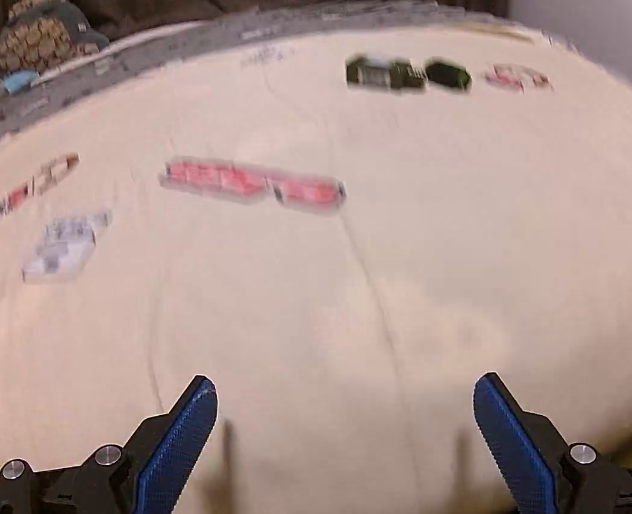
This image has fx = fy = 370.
Of the surface at (587, 26) and the surface at (299, 463), the one in front from the camera's view is the surface at (299, 463).
Judging by eye, the surface at (467, 475) is 11.2 cm from the camera.
Relative to the camera, the surface at (393, 205) sits at a depth of 21.0 cm.
The z-distance from the camera to the surface at (529, 172) is 22.8 cm.
Between the surface at (500, 21) and the surface at (517, 159), the object deeper in the scene is the surface at (500, 21).
The direct distance between the surface at (467, 475) and the surface at (500, 21) works out to 96.8 cm.
